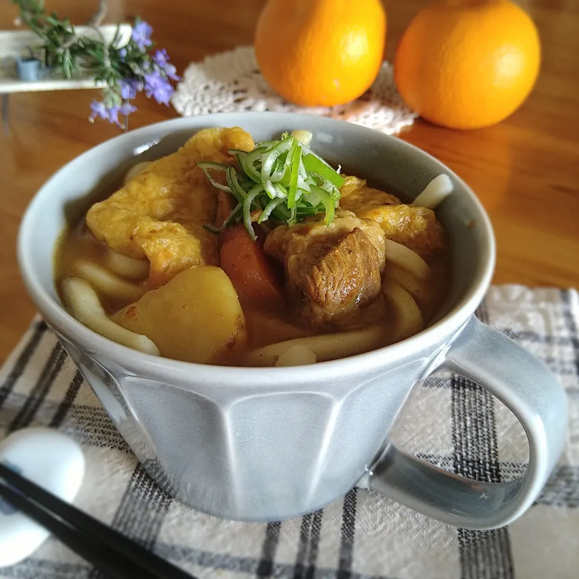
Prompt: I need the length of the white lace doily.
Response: Around 12.1 cm.

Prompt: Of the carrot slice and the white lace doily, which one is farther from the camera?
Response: The white lace doily.

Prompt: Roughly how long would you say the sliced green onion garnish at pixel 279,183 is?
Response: Around 3.6 cm.

